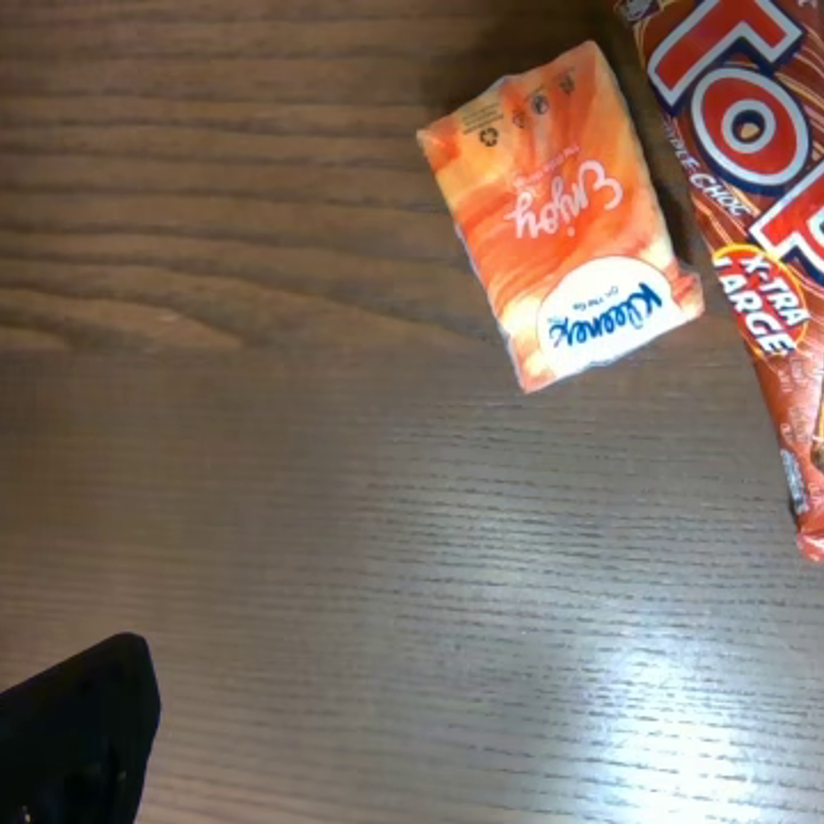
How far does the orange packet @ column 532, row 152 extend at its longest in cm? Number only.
7.4

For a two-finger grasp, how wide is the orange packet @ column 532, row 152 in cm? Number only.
4.8

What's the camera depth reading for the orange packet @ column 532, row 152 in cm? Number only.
18.3

